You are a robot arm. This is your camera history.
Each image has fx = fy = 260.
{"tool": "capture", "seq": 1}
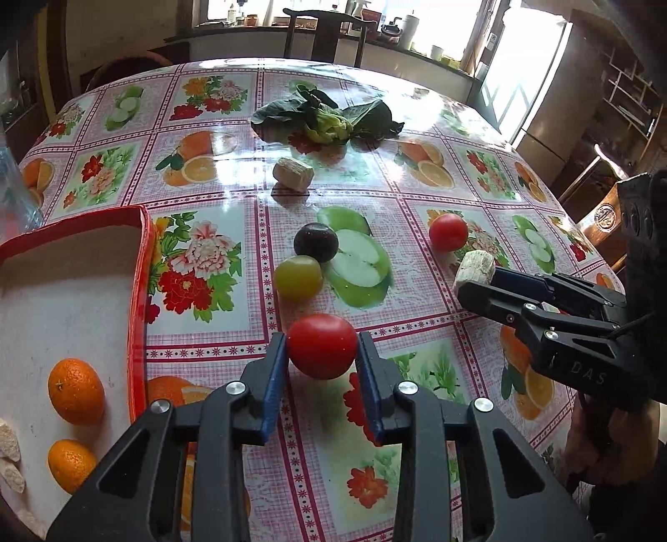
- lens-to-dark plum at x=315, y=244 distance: 15.3 cm
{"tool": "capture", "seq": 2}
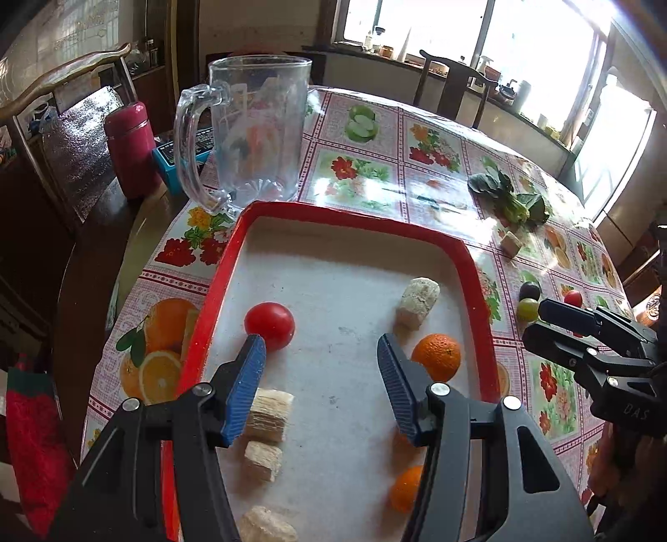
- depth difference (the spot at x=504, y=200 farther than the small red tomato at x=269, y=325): 15.6 cm
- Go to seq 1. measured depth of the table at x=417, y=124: 30.2 cm
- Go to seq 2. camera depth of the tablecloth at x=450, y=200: 30.4 cm
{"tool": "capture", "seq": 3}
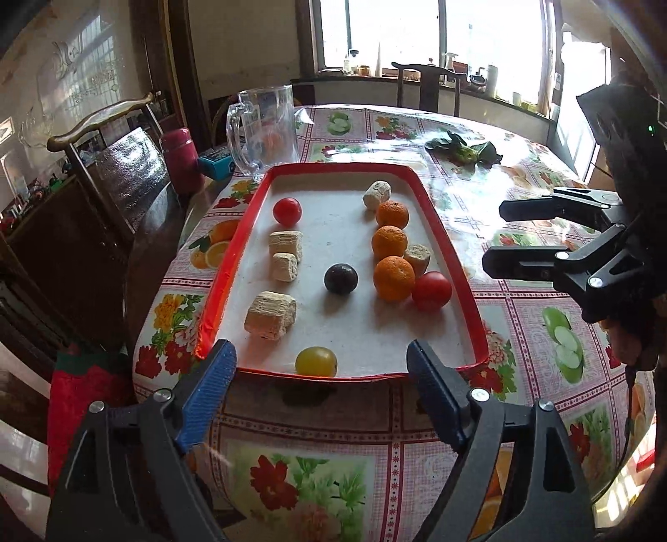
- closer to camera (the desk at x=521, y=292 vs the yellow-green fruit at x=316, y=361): the yellow-green fruit
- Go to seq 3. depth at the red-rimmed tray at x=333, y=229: 28.3 cm
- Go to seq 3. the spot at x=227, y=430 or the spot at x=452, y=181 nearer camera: the spot at x=227, y=430
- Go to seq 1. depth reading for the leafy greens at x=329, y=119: 22.2 cm
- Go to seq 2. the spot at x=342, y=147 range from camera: 32.0 cm
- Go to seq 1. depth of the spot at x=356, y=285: 16.3 cm
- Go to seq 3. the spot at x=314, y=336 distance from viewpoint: 19.3 cm
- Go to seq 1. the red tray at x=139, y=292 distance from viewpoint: 10.8 cm
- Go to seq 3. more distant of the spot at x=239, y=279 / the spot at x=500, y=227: the spot at x=500, y=227
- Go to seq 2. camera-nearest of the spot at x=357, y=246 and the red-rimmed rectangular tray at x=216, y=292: the red-rimmed rectangular tray at x=216, y=292
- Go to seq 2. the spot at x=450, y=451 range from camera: 4.7 cm
